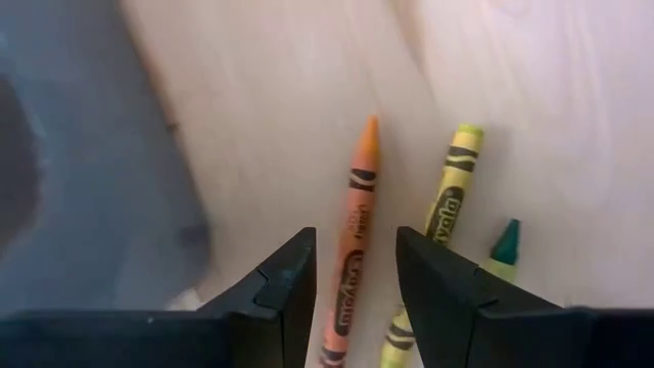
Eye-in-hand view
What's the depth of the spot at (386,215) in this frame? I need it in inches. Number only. 4.5
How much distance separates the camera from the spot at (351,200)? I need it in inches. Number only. 4.3
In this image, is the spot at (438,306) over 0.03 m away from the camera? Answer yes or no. Yes
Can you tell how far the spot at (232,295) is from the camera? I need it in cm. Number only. 6.1
